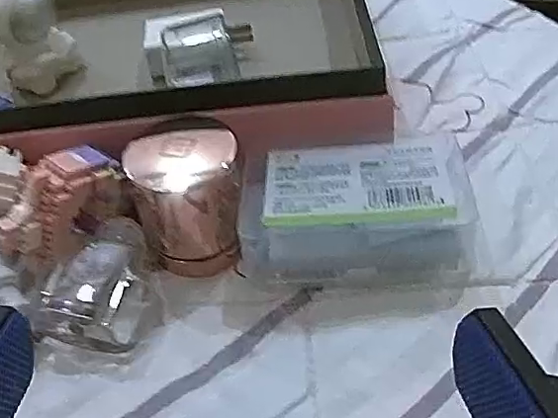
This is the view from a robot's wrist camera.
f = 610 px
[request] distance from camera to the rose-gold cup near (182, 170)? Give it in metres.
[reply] Approximately 0.229 metres.
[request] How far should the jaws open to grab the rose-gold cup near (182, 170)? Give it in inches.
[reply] It measures about 1.6 inches.
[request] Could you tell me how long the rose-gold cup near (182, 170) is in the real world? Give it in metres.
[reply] It's about 0.064 metres long.
